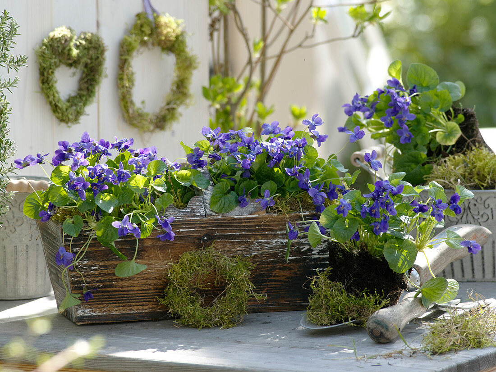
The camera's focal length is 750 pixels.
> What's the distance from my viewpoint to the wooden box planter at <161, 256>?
25.1 inches
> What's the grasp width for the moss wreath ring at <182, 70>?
4.1 inches
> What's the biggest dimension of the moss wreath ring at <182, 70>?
6.4 inches
